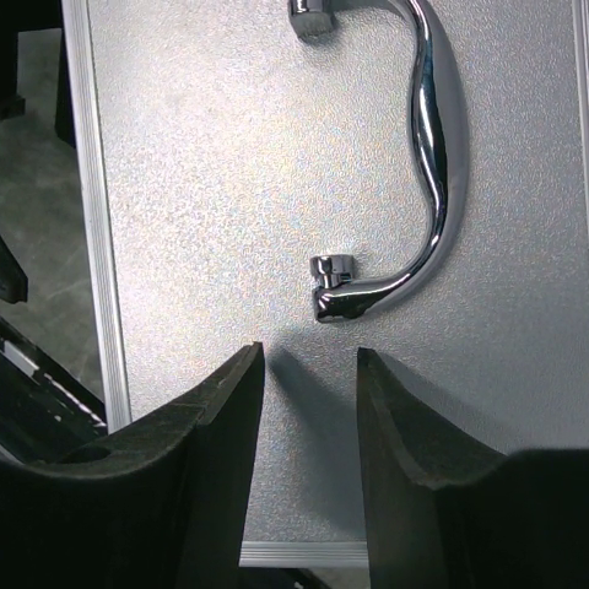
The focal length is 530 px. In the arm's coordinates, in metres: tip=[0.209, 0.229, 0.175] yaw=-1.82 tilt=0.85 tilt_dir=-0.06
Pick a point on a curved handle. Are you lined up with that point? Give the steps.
Curved handle: at (349, 297)
Spot straight below the gripper: (315, 353)
Error right in the picture ≈ 0.011 m
Error up in the picture ≈ 0.016 m
Picture right, in the arm's axes = (cos(yaw), sin(yaw)) = (cos(-1.82), sin(-1.82)) = (-0.247, -0.969)
Picture up, in the arm's axes = (-sin(yaw), cos(yaw)) = (0.969, -0.247)
Move = error right · picture right + error up · picture up = 0.011 · (-0.247, -0.969) + 0.016 · (0.969, -0.247) = (0.013, -0.015) m
New position = tip + move = (0.209, 0.229) + (0.013, -0.015) = (0.222, 0.214) m
Length of the move = √(0.013² + (-0.015)²) = 0.01985 m
Lined up (within 0.02 m)? 0.01985 < 0.02, so yes
